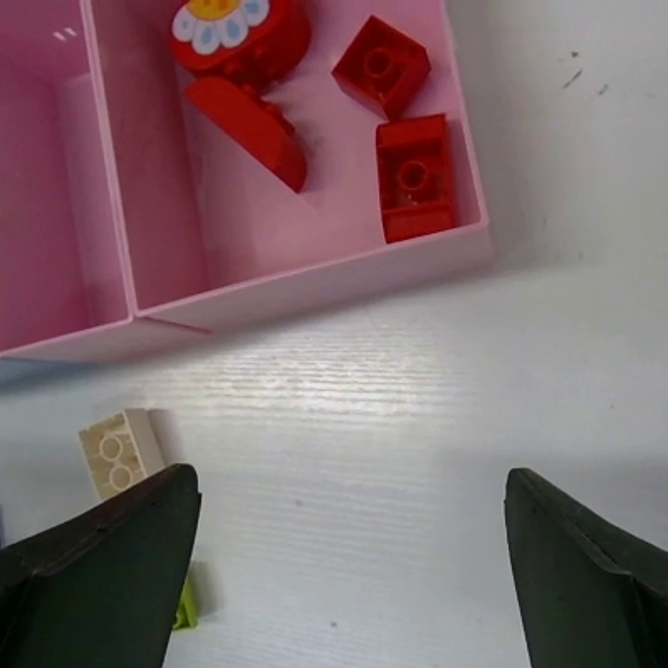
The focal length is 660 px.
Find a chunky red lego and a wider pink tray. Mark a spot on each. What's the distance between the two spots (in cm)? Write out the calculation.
Chunky red lego: at (383, 67), depth ≈ 29.6 cm
Wider pink tray: at (133, 234), depth ≈ 27.7 cm
Offset in the image plane ≈ 13.3 cm
Depth offset = 29.6 − 27.7 = 1.9 cm
Straight-line distance = √(offset in the image plane² + depth offset²) = √(13.3² + 1.9²) = 13.4 cm
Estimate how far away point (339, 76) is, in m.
0.294
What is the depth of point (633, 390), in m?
0.290
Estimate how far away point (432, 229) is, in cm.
28.6
